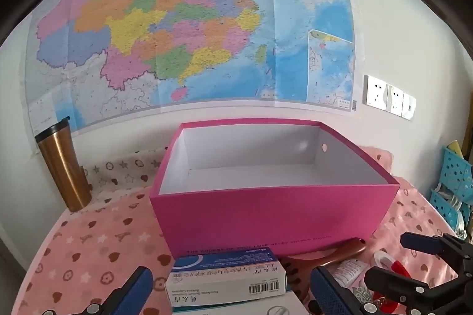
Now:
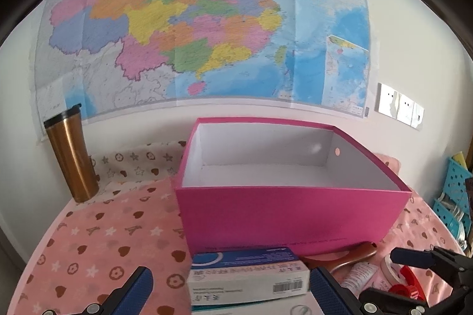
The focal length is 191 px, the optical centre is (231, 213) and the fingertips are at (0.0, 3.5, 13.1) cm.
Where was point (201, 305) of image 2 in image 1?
[180, 306]
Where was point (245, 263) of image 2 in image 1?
[222, 265]
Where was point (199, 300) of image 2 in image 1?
[178, 301]
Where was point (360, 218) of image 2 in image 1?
[348, 214]
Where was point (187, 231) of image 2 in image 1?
[167, 237]
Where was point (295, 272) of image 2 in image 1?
[271, 272]
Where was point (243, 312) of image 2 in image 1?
[220, 313]
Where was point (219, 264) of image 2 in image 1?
[198, 267]
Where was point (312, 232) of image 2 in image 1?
[296, 232]
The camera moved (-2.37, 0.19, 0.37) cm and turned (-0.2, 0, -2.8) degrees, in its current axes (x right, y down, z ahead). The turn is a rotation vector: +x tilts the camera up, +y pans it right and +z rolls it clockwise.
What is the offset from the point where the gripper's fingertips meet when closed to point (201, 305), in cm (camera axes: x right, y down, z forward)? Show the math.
Same point in image 1: (180, 306)
Lens distortion: too large to triangulate
Estimated depth ≈ 15.6 cm
Right of the camera ≈ -2.7 cm
Down from the camera ≈ 8.3 cm
From the fingertips = (right, down, depth) - fingertips = (-2.7, 8.3, 15.6) - (0.0, 3.5, 13.1) = (-2.7, 4.8, 2.5) cm
Between the fingers? no
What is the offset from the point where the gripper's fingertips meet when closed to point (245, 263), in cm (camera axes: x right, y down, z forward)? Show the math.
Same point in image 1: (222, 265)
Lens distortion: small
Corrected for the turn = (222, 265) rotated by (0.2, 0, 2.8) degrees = (219, 264)
Disparity in x = 219 - 245 = -26 px
Pixels from centre = 219 - 231 = -12 px
Depth = (focal length * move right - pixels from centre * move ahead) / disparity = (191 * (-2.37) - (-12) * 0.37) / (-26) = (-452.67 - (-4.44)) / (-26) = -448.23 / (-26) = 17.2 cm
Right of the camera = (x - centre x) * depth / focal length = (245 - 231) * 17.2 / 191 = 1.3 cm
Down from the camera = (y - centre y) * depth / focal length = (263 - 213) * 17.2 / 191 = 4.5 cm
From the fingertips = (right, down, depth) - fingertips = (1.3, 4.5, 17.2) - (0.0, 3.5, 13.1) = (1.3, 1.0, 4.1) cm
Between the fingers? no
